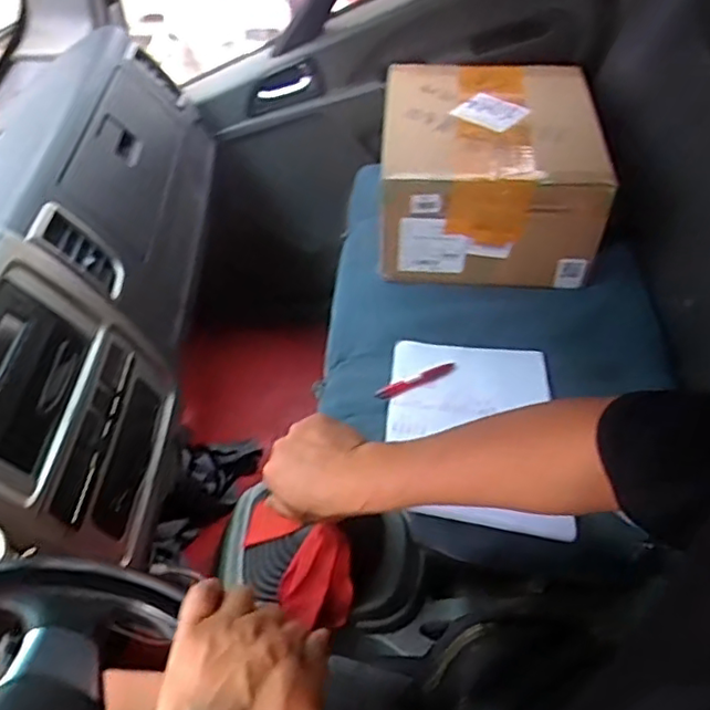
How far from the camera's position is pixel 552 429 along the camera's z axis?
54.3cm

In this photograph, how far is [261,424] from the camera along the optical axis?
55.89 inches

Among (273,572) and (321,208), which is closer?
(273,572)

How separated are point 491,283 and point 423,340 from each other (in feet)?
0.551

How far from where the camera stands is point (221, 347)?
144.0 cm

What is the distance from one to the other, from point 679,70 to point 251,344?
92.8 cm

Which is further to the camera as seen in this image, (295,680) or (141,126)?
(141,126)

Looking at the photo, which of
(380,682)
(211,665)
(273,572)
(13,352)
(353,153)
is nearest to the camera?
(211,665)

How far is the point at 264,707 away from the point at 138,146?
829 mm

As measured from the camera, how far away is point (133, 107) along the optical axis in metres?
1.049

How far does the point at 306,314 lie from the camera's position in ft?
4.906

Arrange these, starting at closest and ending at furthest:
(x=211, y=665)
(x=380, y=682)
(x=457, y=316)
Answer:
(x=211, y=665)
(x=380, y=682)
(x=457, y=316)

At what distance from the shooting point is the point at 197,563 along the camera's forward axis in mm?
1172

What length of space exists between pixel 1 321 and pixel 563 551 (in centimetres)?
63.7

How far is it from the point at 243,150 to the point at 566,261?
666mm

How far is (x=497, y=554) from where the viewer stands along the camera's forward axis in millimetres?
746

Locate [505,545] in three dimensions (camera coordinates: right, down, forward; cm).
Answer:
(16.4, 20.7, 73.8)

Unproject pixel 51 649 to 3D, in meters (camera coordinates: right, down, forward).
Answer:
(-0.201, 0.195, 0.452)

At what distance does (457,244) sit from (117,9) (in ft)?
2.508

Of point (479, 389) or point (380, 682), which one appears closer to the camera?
point (380, 682)

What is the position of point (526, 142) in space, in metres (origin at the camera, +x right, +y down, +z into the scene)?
(0.253, -0.313, 1.001)

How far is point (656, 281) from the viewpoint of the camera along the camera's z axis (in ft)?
3.056

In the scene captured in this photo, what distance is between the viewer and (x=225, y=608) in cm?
47.9
